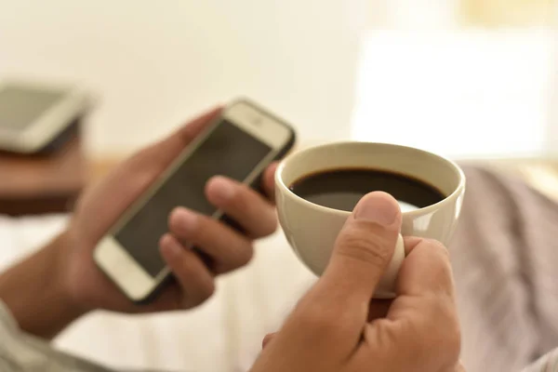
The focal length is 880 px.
the cup rim at <348, 142> measured length (millimeters): 89
true width of the white ceramic cup at <329, 222> (millimeters): 86
length (the black phone screen at <191, 189>) (millimeters): 104
nearer item, the black phone screen at <191, 189> vs the cup rim at <348, 142>: cup rim
